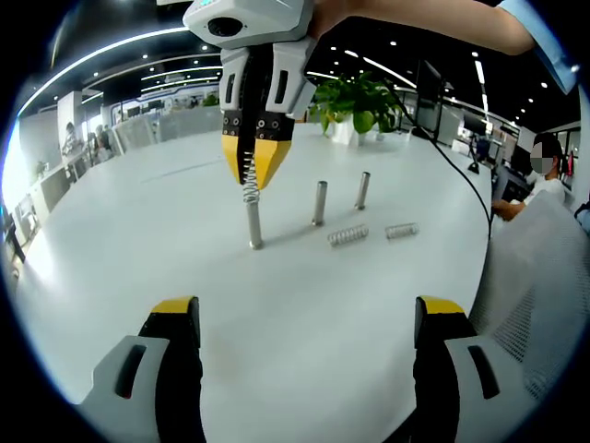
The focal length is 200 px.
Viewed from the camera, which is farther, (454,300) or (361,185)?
(361,185)

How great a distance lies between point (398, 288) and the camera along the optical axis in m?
0.170

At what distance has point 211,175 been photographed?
1.258 ft

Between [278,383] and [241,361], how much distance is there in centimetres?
3.1

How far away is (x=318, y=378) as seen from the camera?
100 millimetres

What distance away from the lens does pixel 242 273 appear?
0.180m

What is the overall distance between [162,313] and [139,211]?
0.287 m

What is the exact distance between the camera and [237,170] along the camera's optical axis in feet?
0.521

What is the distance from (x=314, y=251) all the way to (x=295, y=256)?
0.074ft

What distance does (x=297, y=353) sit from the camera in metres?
0.118

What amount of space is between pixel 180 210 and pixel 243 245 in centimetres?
14.0

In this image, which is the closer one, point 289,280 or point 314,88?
point 314,88

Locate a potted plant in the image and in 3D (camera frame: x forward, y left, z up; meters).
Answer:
(359, 97), at (0.543, -0.192, 0.393)

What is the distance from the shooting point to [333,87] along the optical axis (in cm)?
61.2

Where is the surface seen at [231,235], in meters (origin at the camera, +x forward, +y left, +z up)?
(0.226, 0.085, -0.024)

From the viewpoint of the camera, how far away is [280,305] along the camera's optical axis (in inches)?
6.07

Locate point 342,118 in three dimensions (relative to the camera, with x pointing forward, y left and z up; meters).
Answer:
(0.641, -0.147, 0.355)

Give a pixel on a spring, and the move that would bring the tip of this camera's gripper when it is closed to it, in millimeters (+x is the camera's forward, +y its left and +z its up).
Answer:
[249, 181], offset (52, 50, 89)

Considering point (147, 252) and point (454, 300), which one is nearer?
point (454, 300)
